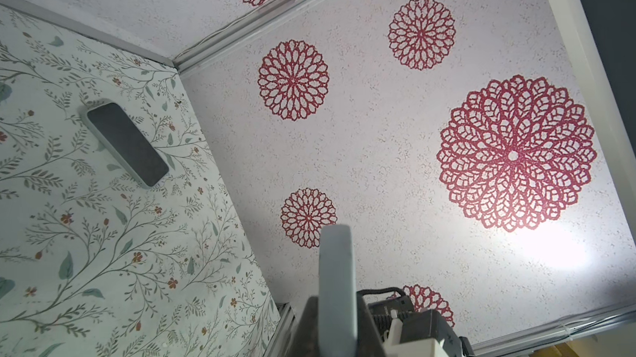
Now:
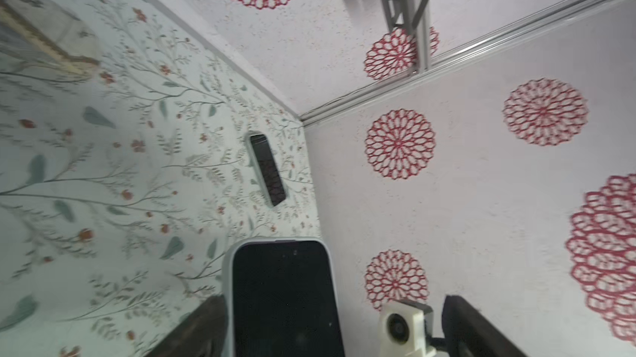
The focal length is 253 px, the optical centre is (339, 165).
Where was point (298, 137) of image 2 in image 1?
[173, 90]
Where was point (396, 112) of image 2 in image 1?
[285, 44]
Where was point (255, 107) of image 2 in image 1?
[87, 66]
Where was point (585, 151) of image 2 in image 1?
[453, 73]
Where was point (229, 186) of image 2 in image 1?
[71, 186]
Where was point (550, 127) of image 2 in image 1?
[427, 50]
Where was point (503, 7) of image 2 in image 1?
out of view
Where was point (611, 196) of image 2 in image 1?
[468, 110]
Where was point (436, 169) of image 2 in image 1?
[332, 104]
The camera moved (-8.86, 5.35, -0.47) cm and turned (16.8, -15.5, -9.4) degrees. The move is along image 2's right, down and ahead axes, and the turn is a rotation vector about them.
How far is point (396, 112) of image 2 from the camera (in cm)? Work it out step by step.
Match in image 1: (285, 44)
Lens distortion: small, but non-square pixels can throw off triangulation
Depth by eye ≈ 78.9 cm
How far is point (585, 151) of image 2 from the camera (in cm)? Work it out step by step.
Match in image 1: (453, 73)
Lens distortion: small
Corrected for the turn = (453, 73) rotated by (-16.8, 15.5, 9.4) degrees = (549, 170)
Shift in x = 549 − 585 = -36 px
Pixels from centre = 549 − 339 = 210 px
Depth = (focal length × move right − pixels from centre × move ahead) / shift = (253 × (-8.86) − 210 × (-0.47)) / (-36) = (-2241.58 − (-98.7)) / (-36) = -2142.88 / (-36) = 59.5 cm
